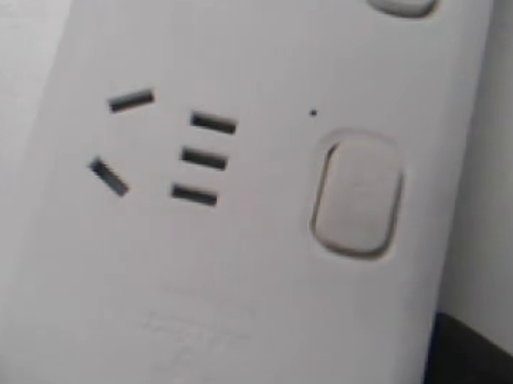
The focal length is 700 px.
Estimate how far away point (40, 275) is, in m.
0.107
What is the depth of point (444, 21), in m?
0.118
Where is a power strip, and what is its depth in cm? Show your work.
Location: (209, 316)
Edges: (33, 139), (449, 219)
Size in the image = √((449 - 33)² + (219 - 139)²) = 424 px
Physical size ≈ 6.8 cm
Depth = focal length × physical size / size in the image = 700 × 6.8 / 424 = 11.2 cm
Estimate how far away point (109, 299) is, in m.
0.106
